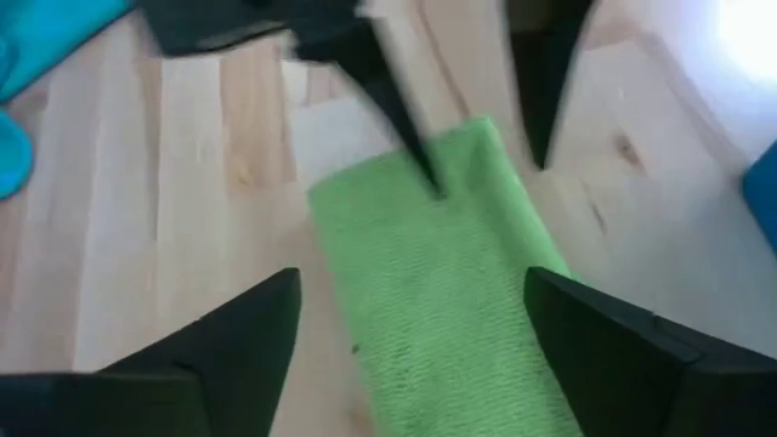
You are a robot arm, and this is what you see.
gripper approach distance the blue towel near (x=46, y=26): 238 millimeters
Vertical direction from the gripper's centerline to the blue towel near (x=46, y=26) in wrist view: up
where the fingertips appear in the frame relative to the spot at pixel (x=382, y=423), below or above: above
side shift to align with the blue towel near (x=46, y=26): left: 274 millimeters
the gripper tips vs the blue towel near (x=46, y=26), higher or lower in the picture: lower
